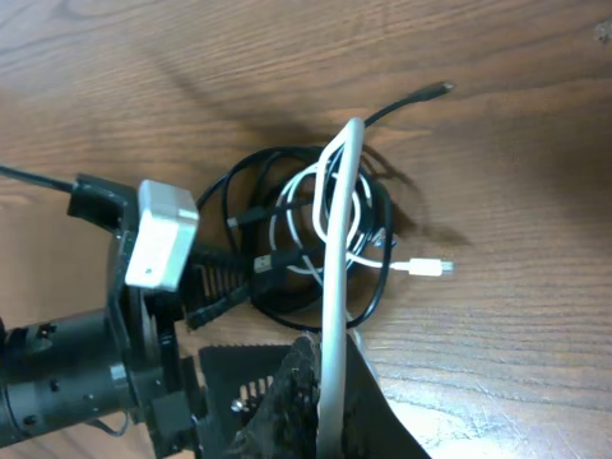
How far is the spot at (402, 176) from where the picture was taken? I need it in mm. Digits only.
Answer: 280
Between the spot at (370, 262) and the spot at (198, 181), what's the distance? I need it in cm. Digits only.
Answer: 17.6
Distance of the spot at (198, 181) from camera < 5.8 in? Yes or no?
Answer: No.
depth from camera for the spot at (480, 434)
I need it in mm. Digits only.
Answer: 234
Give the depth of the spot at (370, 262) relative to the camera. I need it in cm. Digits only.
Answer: 27.2
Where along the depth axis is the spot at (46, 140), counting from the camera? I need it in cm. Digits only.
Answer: 48.2
